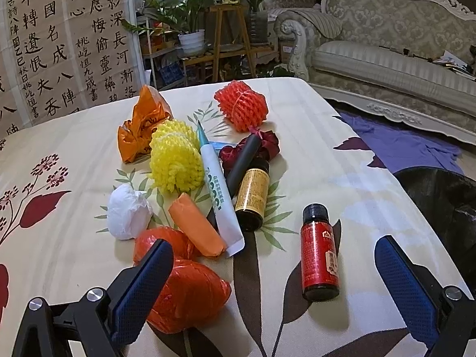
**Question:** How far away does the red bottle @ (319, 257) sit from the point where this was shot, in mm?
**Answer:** Depth: 146 mm.

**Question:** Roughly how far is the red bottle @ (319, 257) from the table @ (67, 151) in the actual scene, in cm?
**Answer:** Around 37.6 cm, point to point.

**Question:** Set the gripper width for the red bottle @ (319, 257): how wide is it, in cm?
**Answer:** roughly 2.4 cm

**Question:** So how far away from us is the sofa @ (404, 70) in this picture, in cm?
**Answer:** Around 129.8 cm.

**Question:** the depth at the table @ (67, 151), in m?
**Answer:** Roughly 0.281 m.

